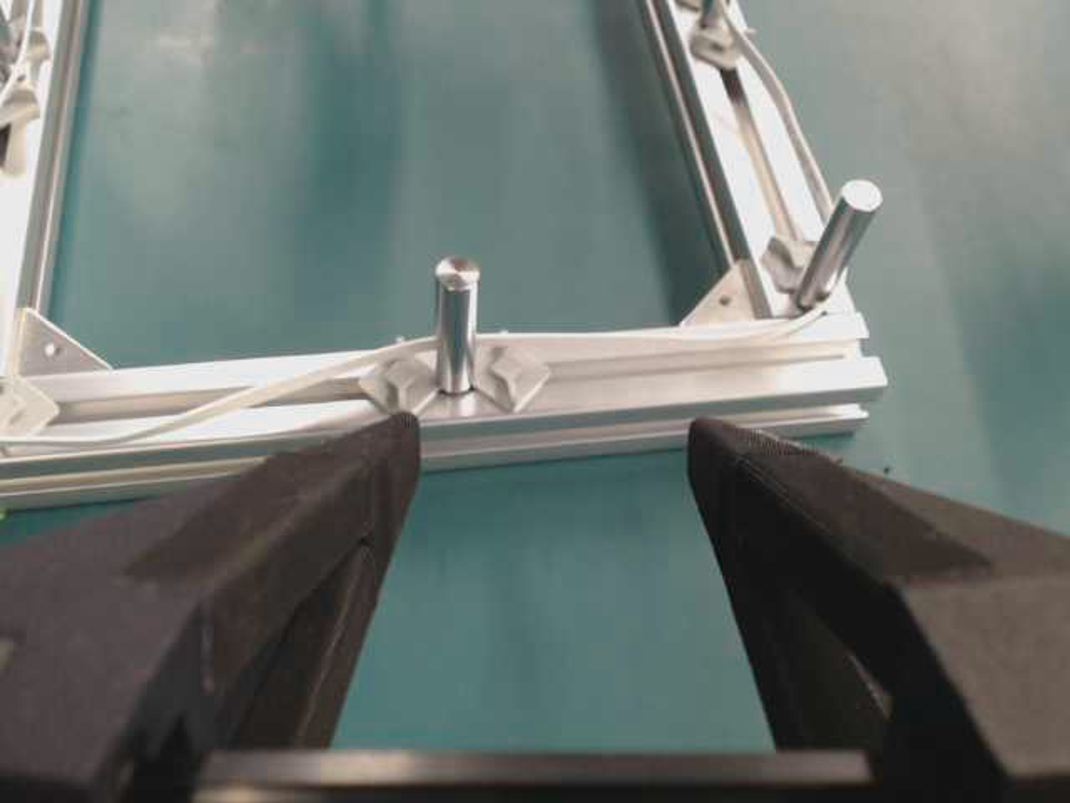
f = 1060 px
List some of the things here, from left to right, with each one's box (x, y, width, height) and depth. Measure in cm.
1. aluminum profile frame: [0, 0, 888, 509], 33.9 cm
2. aluminum profile frame: [0, 0, 89, 365], 37.2 cm
3. silver metal peg: [435, 258, 45, 137], 28.9 cm
4. white cable: [480, 301, 348, 47], 34.8 cm
5. white cable: [719, 0, 114, 222], 39.4 cm
6. silver metal peg: [796, 181, 87, 128], 31.5 cm

